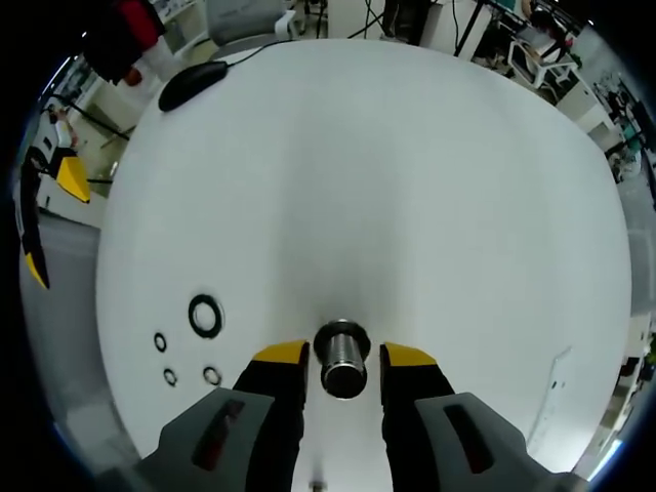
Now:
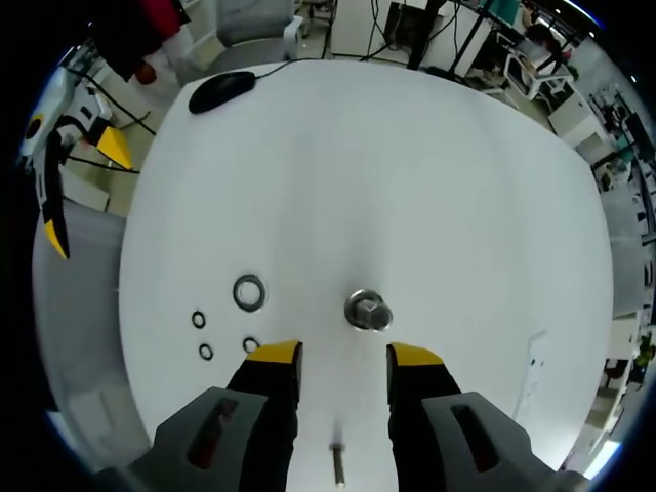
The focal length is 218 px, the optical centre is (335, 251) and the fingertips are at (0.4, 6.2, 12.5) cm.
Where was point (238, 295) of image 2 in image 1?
[194, 319]
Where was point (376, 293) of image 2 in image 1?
[355, 323]
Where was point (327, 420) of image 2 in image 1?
[305, 458]
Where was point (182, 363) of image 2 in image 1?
[150, 387]
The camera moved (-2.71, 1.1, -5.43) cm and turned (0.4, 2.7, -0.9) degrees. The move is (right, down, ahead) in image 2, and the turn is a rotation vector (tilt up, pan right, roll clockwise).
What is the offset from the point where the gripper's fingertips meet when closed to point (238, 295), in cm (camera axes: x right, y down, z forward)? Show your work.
Same point in image 1: (194, 319)
Lens distortion: too large to triangulate
Depth ≈ 19.1 cm
Right of the camera ≈ -9.3 cm
Down from the camera ≈ 4.3 cm
From the fingertips = (right, down, depth) - fingertips = (-9.3, 4.3, 19.1) - (0.4, 6.2, 12.5) = (-9.7, -1.9, 6.6) cm
Is that point where the fingertips would close? no
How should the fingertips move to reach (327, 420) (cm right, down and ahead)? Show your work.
Same point in image 1: (305, 458)
Lens distortion: too large to triangulate
Depth ≈ 17.0 cm
Right of the camera ≈ -0.8 cm
Down from the camera ≈ 17.1 cm
From the fingertips = (right, down, depth) - fingertips = (-0.8, 17.1, 17.0) - (0.4, 6.2, 12.5) = (-1.2, 10.9, 4.5) cm
Is that point where the fingertips would close? no
